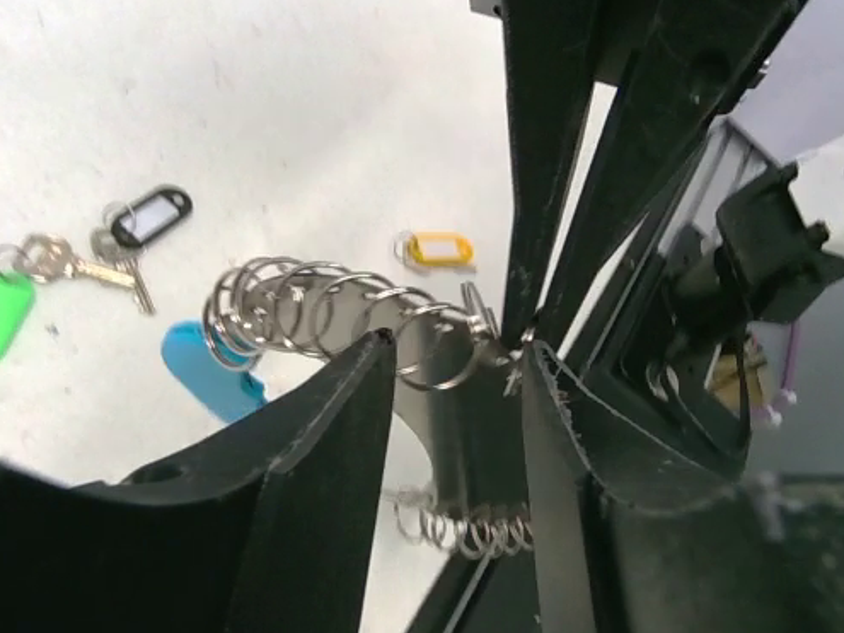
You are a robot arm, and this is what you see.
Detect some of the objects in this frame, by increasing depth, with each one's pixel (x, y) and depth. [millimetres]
1. metal key: [48, 258], 325 mm
2. metal key: [106, 248], 342 mm
3. black key tag: [149, 217], 359 mm
4. yellow key tag: [437, 249], 447 mm

